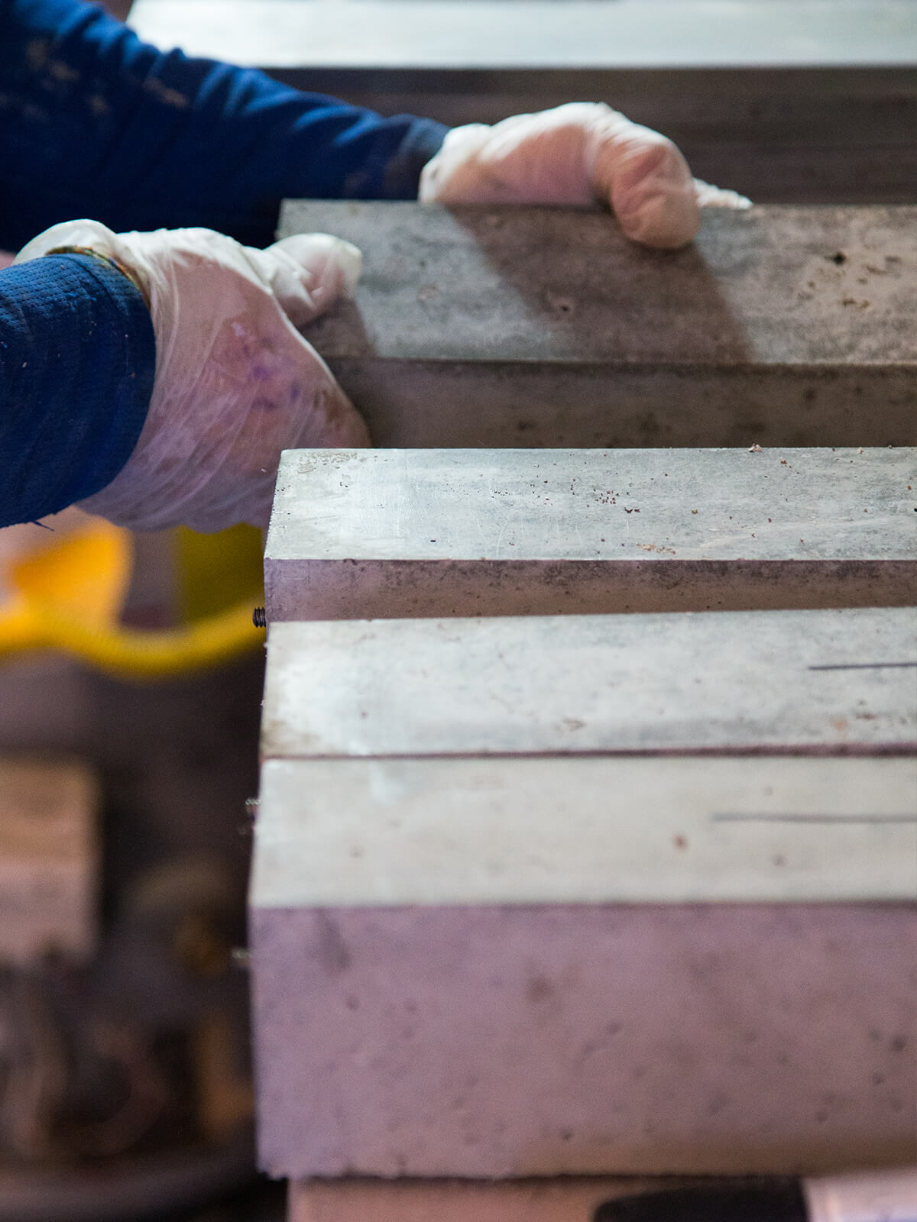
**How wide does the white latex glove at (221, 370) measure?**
10.5 centimeters

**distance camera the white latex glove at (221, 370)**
57.9 centimeters

